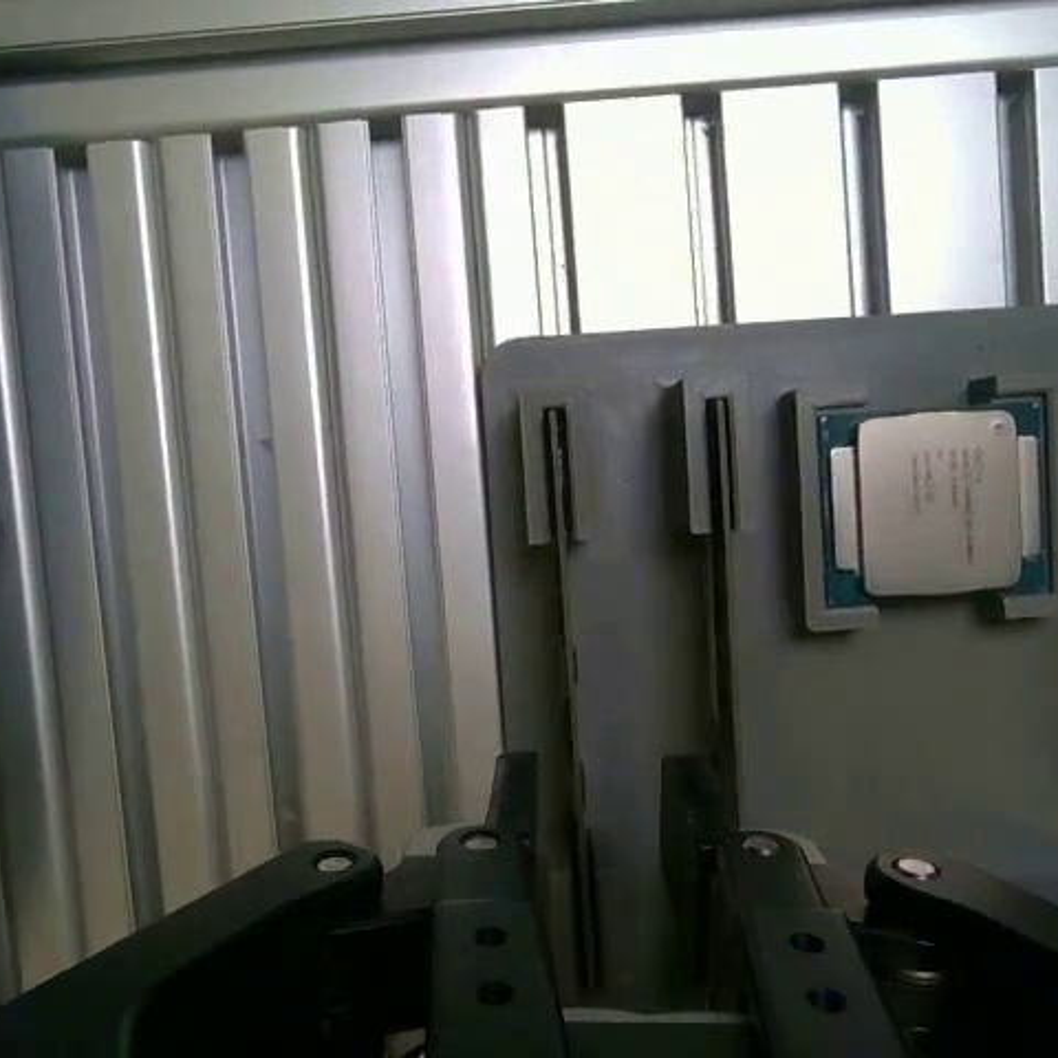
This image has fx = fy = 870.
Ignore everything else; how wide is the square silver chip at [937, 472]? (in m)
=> 0.037 meters
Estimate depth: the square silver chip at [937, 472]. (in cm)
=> 20.1 centimeters
